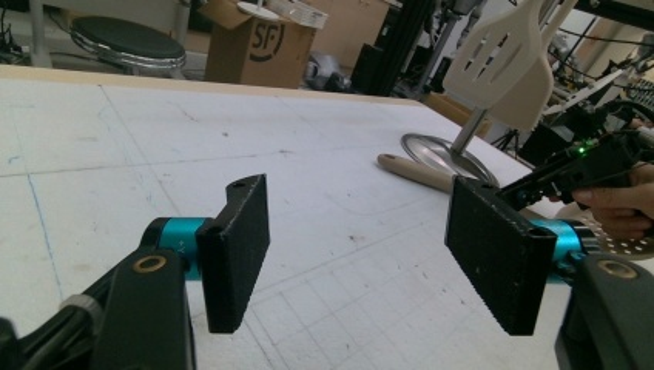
At which pixel can you see a slotted spatula, and how far away, in centimeters?
[505, 65], 37.0 centimeters
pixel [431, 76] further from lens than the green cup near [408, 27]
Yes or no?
The camera can't see the green cup from here.
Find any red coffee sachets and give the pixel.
I can't spot any red coffee sachets.
